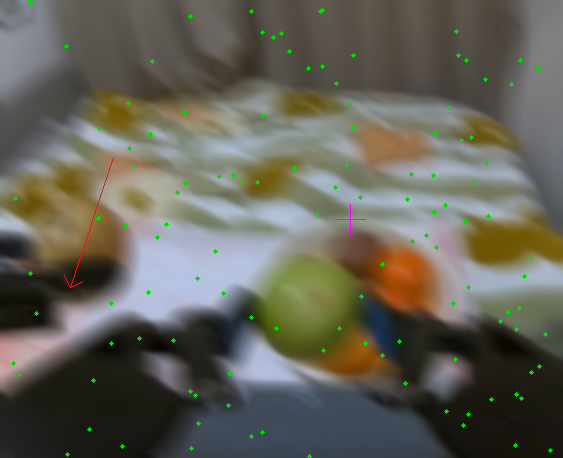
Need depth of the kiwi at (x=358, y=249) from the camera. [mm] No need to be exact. 337
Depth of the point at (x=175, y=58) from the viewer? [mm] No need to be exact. 1259
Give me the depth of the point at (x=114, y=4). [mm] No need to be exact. 1120
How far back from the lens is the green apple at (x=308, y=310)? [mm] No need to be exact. 119
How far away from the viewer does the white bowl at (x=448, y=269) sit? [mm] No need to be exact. 305
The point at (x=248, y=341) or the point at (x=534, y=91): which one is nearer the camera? point at (x=248, y=341)
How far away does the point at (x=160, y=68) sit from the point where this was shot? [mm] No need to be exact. 1300
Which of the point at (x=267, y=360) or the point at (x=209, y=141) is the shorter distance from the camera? point at (x=267, y=360)
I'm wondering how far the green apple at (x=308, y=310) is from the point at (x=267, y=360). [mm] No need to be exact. 211
